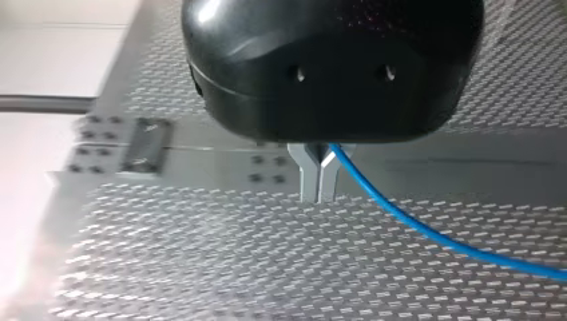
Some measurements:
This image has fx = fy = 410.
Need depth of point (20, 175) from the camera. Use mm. 559mm
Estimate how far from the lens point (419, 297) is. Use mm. 433mm
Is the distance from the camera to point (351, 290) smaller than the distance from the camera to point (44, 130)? Yep
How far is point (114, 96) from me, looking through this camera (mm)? 621mm
